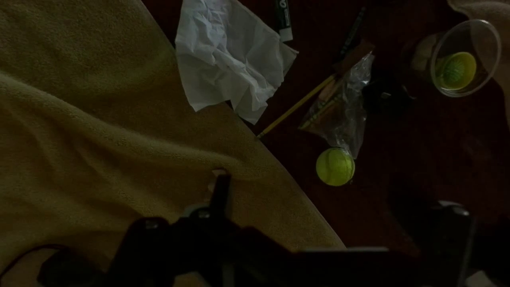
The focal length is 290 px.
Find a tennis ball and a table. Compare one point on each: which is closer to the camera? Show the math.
Tennis ball: pixel (335, 167), depth ≈ 46.5 cm
Table: pixel (422, 151), depth ≈ 54.4 cm
Depths: 46.5 < 54.4
Closer to the camera: tennis ball
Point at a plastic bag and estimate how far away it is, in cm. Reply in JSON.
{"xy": [352, 108], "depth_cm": 43.1}
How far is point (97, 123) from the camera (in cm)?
43.5
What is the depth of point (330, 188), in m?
0.55
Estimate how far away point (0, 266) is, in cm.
50.8
